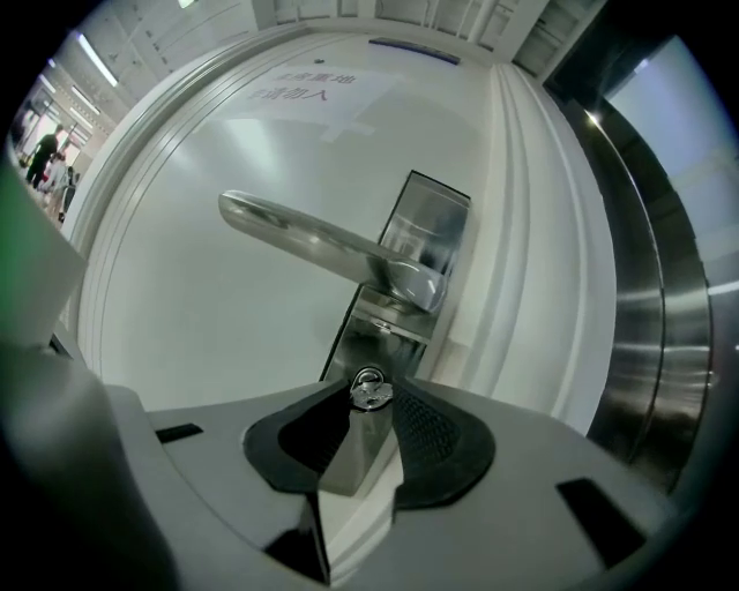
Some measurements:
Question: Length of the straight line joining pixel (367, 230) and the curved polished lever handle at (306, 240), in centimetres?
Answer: 8.4 centimetres

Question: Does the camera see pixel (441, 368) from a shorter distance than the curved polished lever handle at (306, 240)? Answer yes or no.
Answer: no

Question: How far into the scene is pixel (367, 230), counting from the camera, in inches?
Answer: 5.9 inches

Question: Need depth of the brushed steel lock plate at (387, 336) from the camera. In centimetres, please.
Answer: 12.8 centimetres

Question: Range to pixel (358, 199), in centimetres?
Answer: 15.3 centimetres

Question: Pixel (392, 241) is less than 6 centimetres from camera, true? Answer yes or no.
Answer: no

